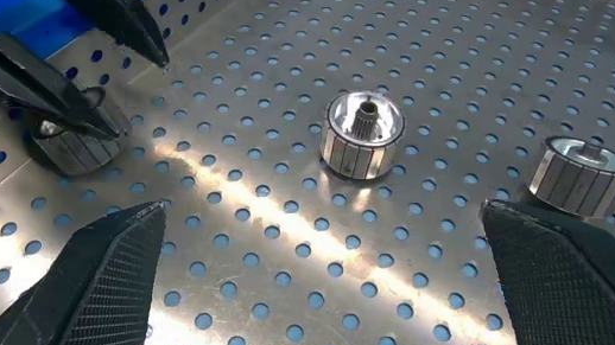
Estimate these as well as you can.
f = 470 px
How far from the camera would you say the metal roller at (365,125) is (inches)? Depth: 8.4 inches.
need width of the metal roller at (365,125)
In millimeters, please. I'd say 34 millimeters.
